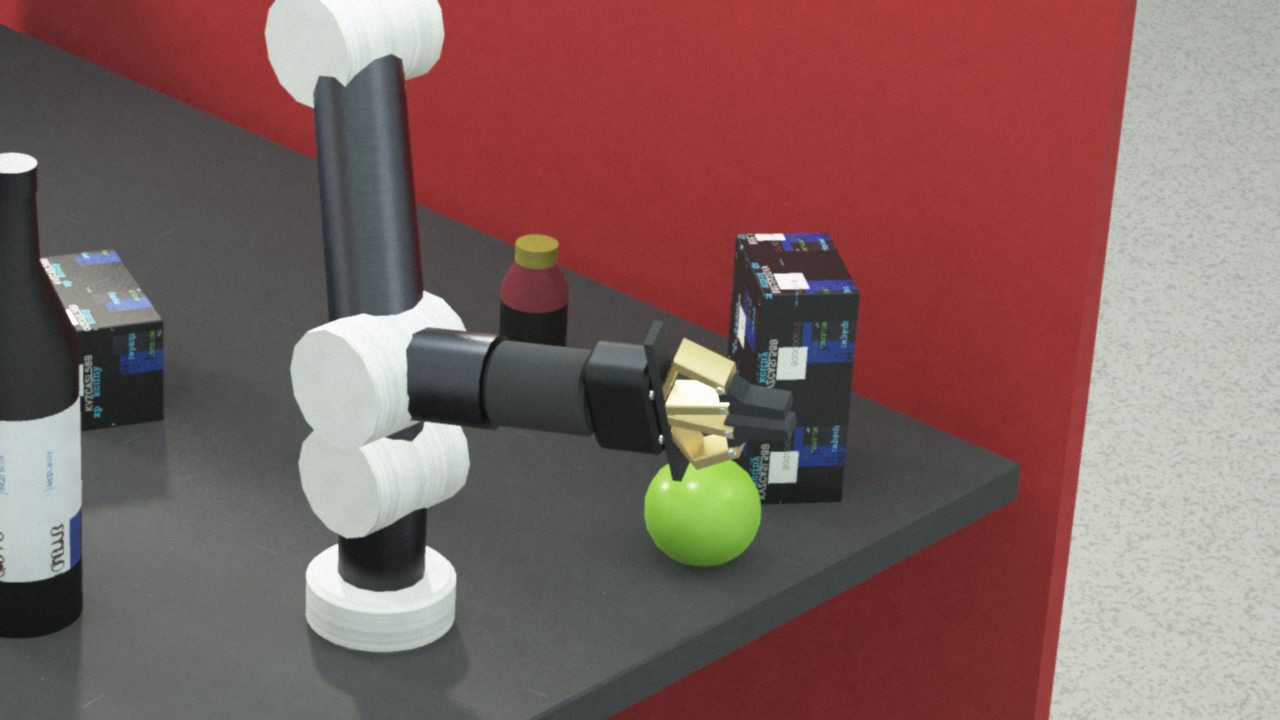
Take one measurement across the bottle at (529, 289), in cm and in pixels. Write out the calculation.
Physical size ≈ 4.7 cm
Opposite edges: (501, 288), (568, 291)
Apparent size = √((568 - 501)² + (291 - 288)²) = 67 px
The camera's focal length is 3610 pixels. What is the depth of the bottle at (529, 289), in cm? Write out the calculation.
Depth = focal length × physical size / apparent size = 3610 × 4.7 / 67 = 253.2 cm
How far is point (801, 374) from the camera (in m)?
2.39
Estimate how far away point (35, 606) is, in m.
2.21
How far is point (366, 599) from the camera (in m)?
2.21
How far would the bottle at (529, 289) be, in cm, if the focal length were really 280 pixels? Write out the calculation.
Depth = focal length × physical size / apparent size = 280 × 4.7 / 67 = 19.6 cm
